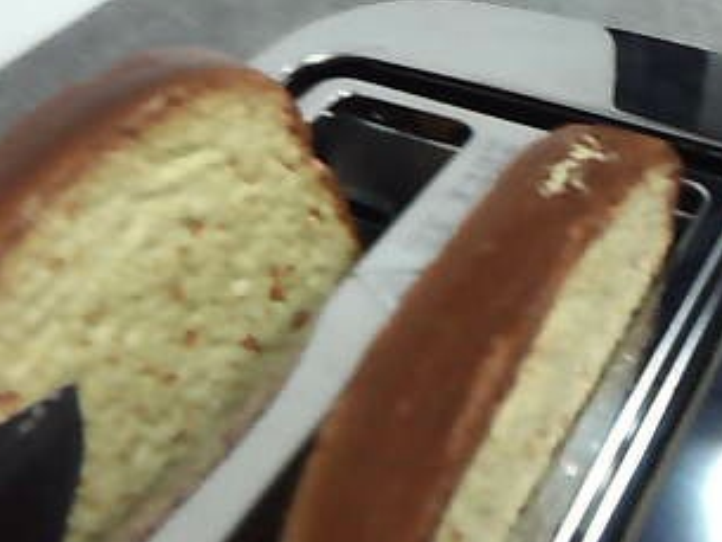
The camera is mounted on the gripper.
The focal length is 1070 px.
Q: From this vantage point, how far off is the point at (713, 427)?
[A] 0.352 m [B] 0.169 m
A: B
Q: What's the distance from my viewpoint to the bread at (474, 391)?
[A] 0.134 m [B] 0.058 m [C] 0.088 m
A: A
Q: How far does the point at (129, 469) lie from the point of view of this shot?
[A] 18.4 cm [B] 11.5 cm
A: A
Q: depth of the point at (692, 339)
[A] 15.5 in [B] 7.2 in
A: B
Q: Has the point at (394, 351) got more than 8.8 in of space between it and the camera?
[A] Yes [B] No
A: B
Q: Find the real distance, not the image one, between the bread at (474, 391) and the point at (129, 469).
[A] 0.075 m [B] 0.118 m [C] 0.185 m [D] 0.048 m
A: A
